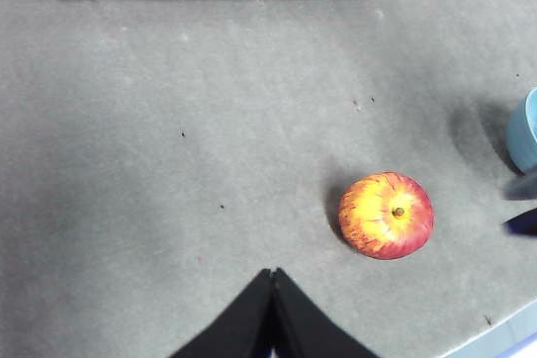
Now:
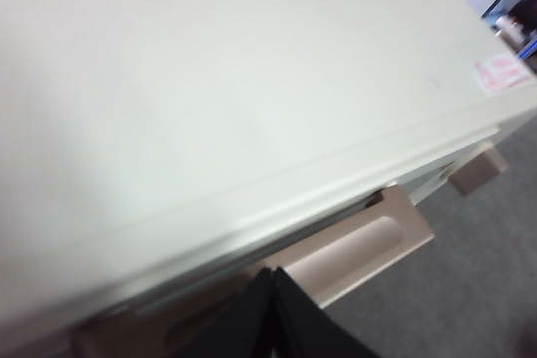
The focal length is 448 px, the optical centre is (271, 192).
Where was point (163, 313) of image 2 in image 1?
out of view
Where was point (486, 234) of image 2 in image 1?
[488, 37]
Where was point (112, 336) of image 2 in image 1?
out of view
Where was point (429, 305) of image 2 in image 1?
[421, 57]
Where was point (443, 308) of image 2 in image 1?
[432, 63]
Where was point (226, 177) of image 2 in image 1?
out of view
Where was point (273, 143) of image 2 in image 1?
out of view
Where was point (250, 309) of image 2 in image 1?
on the gripper
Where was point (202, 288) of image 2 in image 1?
out of view
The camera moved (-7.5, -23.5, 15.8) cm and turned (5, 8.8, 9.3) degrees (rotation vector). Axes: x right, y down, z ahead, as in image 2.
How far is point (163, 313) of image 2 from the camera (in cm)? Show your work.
Same point in image 1: out of view, so can't triangulate
Estimated depth ≈ 11.9 cm
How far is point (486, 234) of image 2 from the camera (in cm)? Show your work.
Same point in image 1: (488, 37)
Lens distortion: small
Corrected for the turn = (488, 37) rotated by (-5, -8.8, -9.3) degrees = (382, 62)
Shift in y = 62 - 234 = -172 px
Pixels from centre = 62 - 192 = -130 px
Depth = (focal length * move down - pixels from centre * move ahead) / shift = (448 * (-23.5) - (-130) * 15.8) / (-172) = (-10528 - (-2054)) / (-172) = -8474 / (-172) = 49.3 cm
